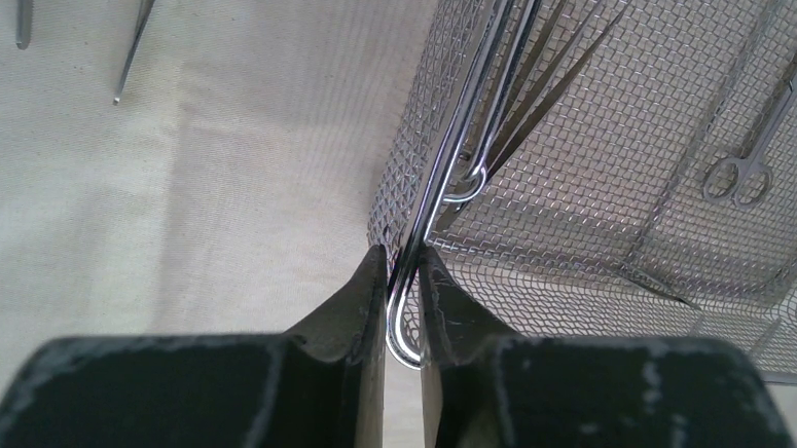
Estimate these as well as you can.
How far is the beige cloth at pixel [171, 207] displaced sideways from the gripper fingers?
9.4 cm to the left
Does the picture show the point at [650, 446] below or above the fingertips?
below
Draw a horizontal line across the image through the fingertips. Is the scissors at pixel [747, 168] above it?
yes
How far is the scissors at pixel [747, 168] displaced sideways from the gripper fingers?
20.6 cm to the right
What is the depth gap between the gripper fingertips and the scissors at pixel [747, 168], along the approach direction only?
approximately 10.2 cm
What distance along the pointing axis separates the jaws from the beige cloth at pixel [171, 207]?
approximately 3.1 cm
